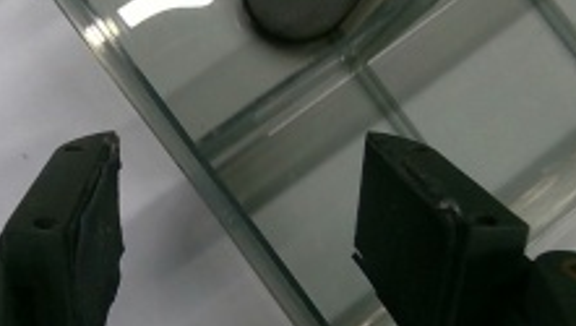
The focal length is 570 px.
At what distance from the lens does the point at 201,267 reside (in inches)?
5.06

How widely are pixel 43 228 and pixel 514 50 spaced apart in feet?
0.403

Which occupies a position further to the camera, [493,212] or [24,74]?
[24,74]

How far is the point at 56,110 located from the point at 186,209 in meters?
0.038

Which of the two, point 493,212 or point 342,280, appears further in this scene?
point 342,280

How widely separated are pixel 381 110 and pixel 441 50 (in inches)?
0.85

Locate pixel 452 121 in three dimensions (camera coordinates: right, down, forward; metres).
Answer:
(0.039, -0.010, 0.144)

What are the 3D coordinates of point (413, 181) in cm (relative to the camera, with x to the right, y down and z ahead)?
(1.9, 0.3, 9.0)

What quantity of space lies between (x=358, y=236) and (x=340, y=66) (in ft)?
0.154

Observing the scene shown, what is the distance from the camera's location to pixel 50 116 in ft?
0.413

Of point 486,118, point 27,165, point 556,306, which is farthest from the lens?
point 486,118

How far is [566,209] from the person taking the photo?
0.147 metres

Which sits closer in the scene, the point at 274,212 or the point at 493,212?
the point at 493,212

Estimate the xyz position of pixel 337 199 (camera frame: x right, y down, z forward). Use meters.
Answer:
(0.011, 0.009, 0.136)

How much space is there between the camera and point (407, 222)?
0.090 metres

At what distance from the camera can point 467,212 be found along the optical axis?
80 mm

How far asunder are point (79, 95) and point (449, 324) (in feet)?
0.305

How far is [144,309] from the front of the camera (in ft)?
0.409

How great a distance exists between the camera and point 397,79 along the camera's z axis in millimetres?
142

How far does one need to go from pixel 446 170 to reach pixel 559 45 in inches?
3.12

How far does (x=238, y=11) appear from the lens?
13.7 cm

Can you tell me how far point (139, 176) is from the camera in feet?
0.421

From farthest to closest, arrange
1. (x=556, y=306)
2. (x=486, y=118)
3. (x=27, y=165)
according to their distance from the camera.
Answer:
(x=486, y=118) → (x=27, y=165) → (x=556, y=306)
